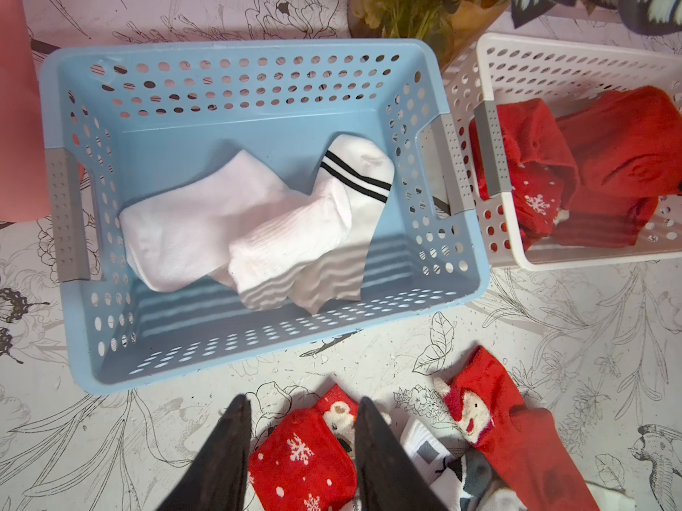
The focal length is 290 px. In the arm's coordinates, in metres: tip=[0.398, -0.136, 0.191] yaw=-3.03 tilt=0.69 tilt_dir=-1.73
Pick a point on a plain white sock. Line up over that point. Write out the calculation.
Plain white sock: at (180, 228)
Going straight down, the gripper lands at: (263, 347)
Error right in the picture: about -0.075 m
Error up in the picture: about 0.098 m
Picture right, in the arm's axes = (cos(yaw), sin(yaw)) = (cos(-3.03), sin(-3.03)) = (-0.994, -0.111)
Picture up, in the arm's axes = (-sin(yaw), cos(yaw)) = (0.111, -0.994)
Move = error right * picture right + error up * picture up = -0.075 * (-0.994, -0.111) + 0.098 * (0.111, -0.994) = (0.085, -0.089) m
Goal = tip + move = (0.398, -0.136) + (0.085, -0.089) = (0.483, -0.225) m
Distance to move = sqrt(0.085^2 + (-0.089)^2) = 0.123 m
Lined up before moving (within 0.02 m)? 0.123 >= 0.02, so no
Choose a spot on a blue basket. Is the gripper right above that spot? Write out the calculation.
Blue basket: at (152, 112)
Going straight down, the gripper lands at: (263, 347)
Error right in the picture: about -0.103 m
Error up in the picture: about 0.193 m
Picture right, in the arm's axes = (cos(yaw), sin(yaw)) = (cos(-3.03), sin(-3.03)) = (-0.994, -0.111)
Picture up, in the arm's axes = (-sin(yaw), cos(yaw)) = (0.111, -0.994)
Move = error right * picture right + error up * picture up = -0.103 * (-0.994, -0.111) + 0.193 * (0.111, -0.994) = (0.124, -0.180) m
Goal = tip + move = (0.398, -0.136) + (0.124, -0.180) = (0.522, -0.316) m
Distance to move = sqrt(0.124^2 + (-0.180)^2) = 0.219 m
Lined up (within 0.02 m)? 0.219 >= 0.02, so no
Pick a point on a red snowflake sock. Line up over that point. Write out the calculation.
Red snowflake sock: at (302, 469)
Going straight down, the gripper lands at: (263, 347)
Error right in the picture: about 0.033 m
Error up in the picture: about -0.088 m
Picture right, in the arm's axes = (cos(yaw), sin(yaw)) = (cos(-3.03), sin(-3.03)) = (-0.994, -0.111)
Picture up, in the arm's axes = (-sin(yaw), cos(yaw)) = (0.111, -0.994)
Move = error right * picture right + error up * picture up = 0.033 * (-0.994, -0.111) + (-0.088) * (0.111, -0.994) = (-0.043, 0.084) m
Goal = tip + move = (0.398, -0.136) + (-0.043, 0.084) = (0.355, -0.052) m
Distance to move = sqrt((-0.043)^2 + 0.084^2) = 0.094 m
Lined up before moving (within 0.02 m)? 0.094 >= 0.02, so no
